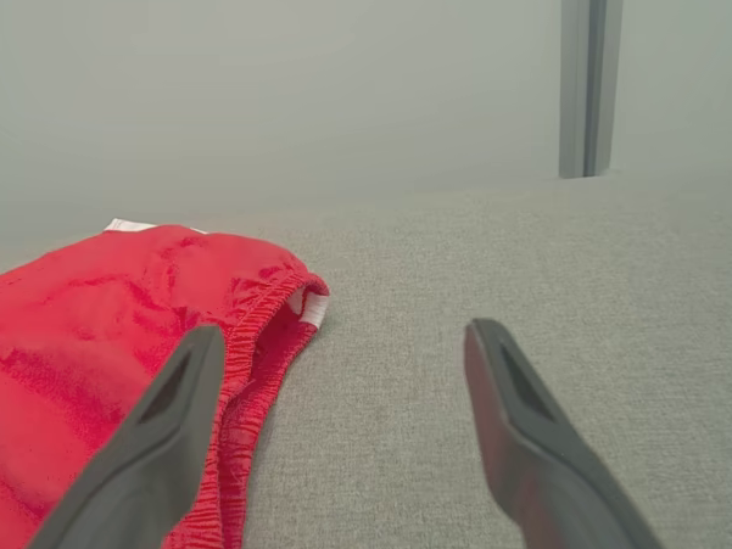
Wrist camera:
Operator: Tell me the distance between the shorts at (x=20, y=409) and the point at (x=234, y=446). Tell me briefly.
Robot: About 0.118 m apart.
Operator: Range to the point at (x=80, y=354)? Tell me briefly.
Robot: 0.283 m.
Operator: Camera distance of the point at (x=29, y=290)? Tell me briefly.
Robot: 0.402 m.
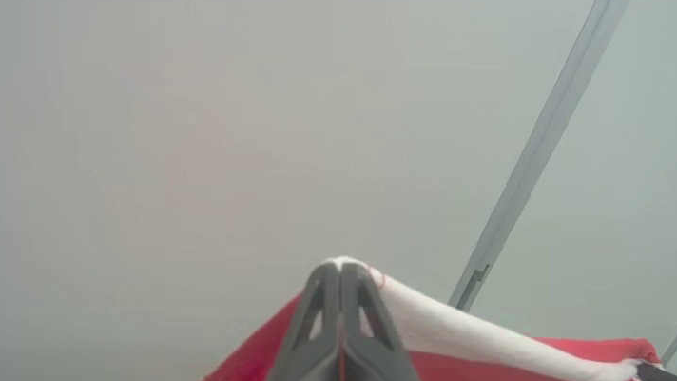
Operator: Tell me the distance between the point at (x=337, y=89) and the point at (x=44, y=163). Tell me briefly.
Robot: About 0.281 m apart.
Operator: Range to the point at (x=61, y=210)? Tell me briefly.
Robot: 0.420 m.
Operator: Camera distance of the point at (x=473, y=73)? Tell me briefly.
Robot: 0.587 m.
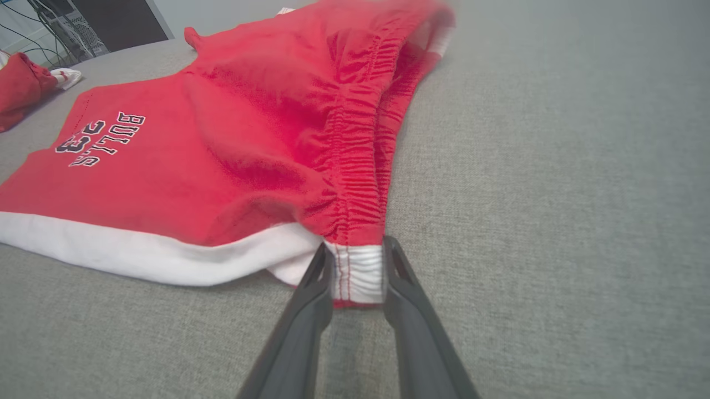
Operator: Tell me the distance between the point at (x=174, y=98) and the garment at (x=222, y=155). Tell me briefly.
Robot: About 0.101 m apart.
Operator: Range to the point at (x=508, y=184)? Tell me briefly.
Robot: 0.122 m.
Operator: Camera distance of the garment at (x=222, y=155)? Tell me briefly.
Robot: 0.142 m.
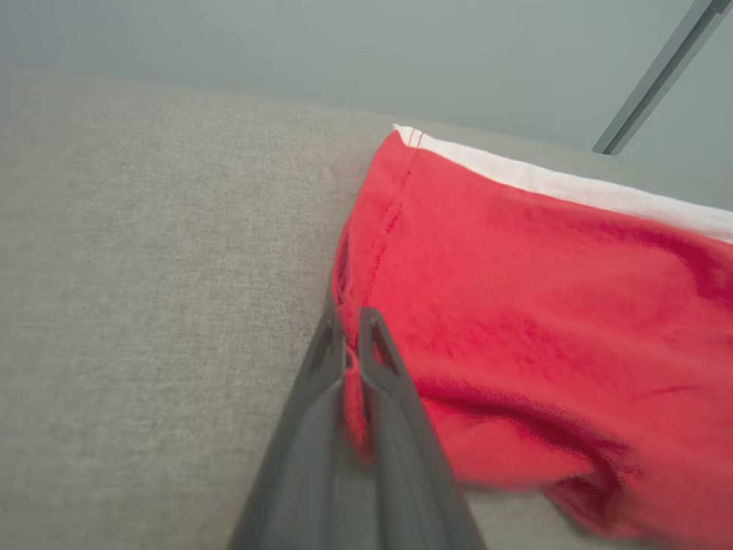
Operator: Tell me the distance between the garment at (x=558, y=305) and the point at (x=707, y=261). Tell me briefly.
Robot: About 0.084 m apart.
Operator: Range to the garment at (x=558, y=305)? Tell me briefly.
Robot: 0.134 m.
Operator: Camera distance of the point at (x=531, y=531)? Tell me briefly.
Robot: 0.095 m.
